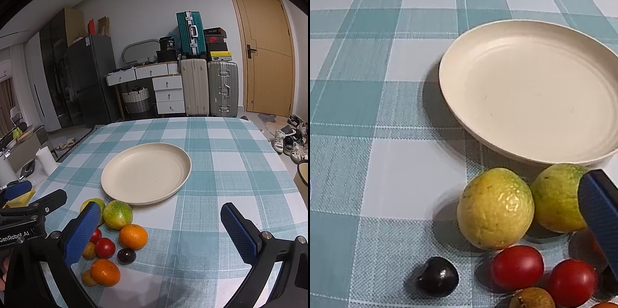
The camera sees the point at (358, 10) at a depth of 47.6 cm.
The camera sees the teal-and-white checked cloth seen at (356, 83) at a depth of 37.3 cm.
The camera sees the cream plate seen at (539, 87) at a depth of 38.0 cm.
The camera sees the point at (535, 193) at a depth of 25.9 cm.
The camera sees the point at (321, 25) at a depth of 44.6 cm.
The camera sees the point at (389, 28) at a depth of 44.9 cm.
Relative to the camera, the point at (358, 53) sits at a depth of 40.7 cm.
